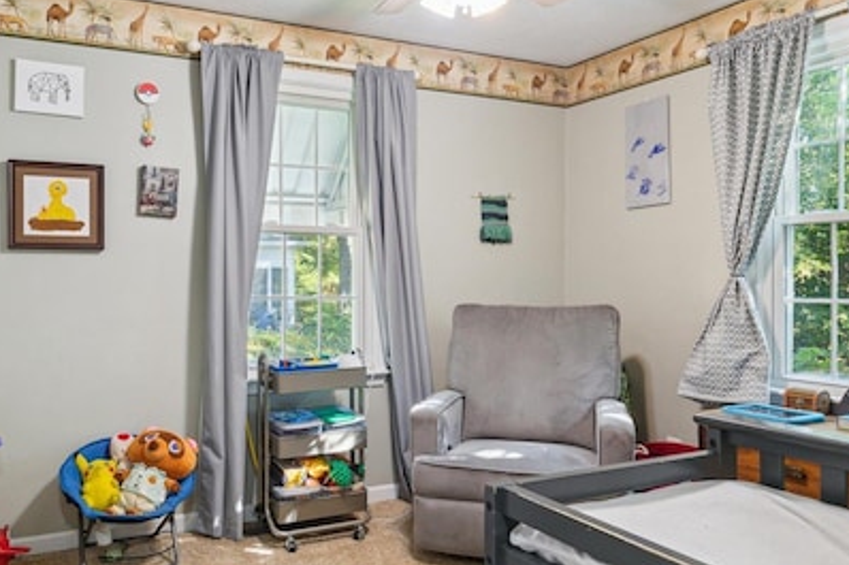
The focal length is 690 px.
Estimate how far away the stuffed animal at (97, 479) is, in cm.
268.8
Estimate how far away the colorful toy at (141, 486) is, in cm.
270.3
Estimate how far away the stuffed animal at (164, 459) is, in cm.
283.6
